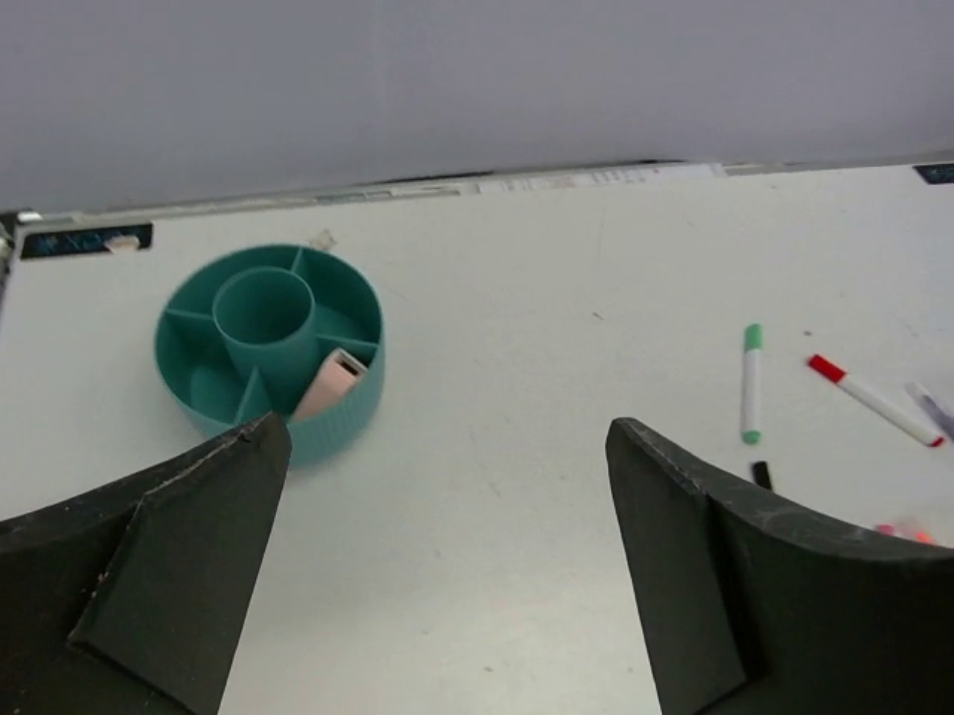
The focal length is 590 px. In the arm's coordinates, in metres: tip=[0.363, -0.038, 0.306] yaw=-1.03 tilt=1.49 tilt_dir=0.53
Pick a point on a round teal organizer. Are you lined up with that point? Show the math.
Round teal organizer: at (240, 368)
Where the gripper would land, going straight down: (414, 634)
Error right in the picture ≈ -0.122 m
Error up in the picture ≈ 0.139 m
Picture right, in the arm's axes = (cos(yaw), sin(yaw)) = (cos(-1.03), sin(-1.03)) = (0.515, -0.857)
Picture up, in the arm's axes = (-sin(yaw), cos(yaw)) = (0.857, 0.515)
Move = error right × picture right + error up × picture up = -0.122 × (0.515, -0.857) + 0.139 × (0.857, 0.515) = (0.056, 0.176) m
Target = tip + move = (0.363, -0.038) + (0.056, 0.176) = (0.419, 0.138) m
Length of the move = √(0.056² + 0.176²) = 0.185 m
Lined up (within 0.02 m)? 0.185 ≥ 0.02, so no
